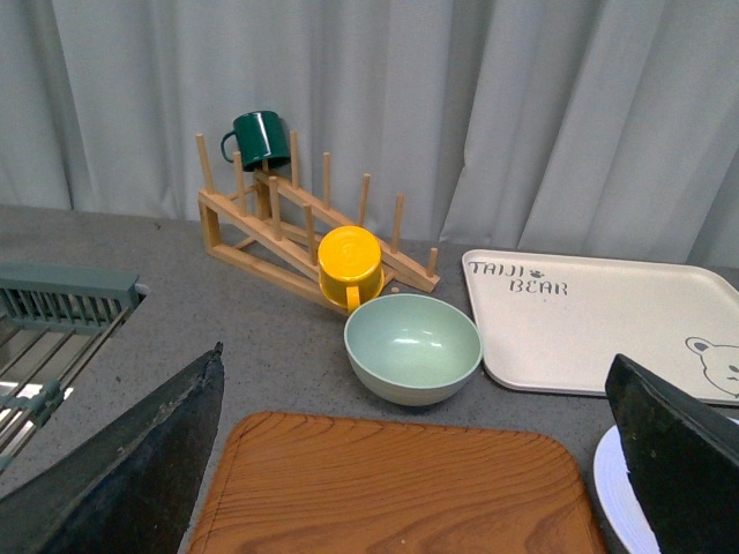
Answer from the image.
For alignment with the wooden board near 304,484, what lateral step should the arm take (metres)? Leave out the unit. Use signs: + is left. 0.062
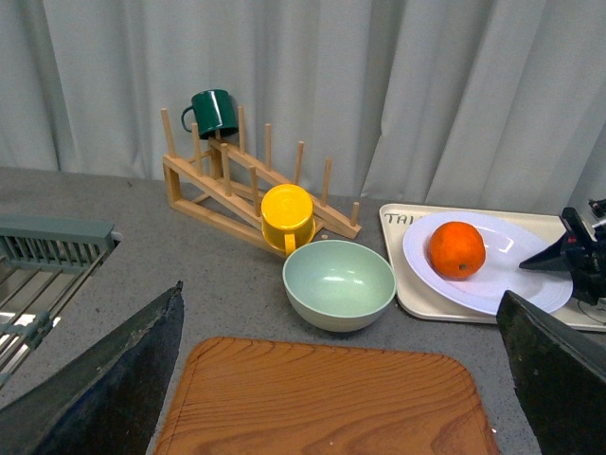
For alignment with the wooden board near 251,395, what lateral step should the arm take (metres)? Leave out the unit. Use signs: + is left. 0.060
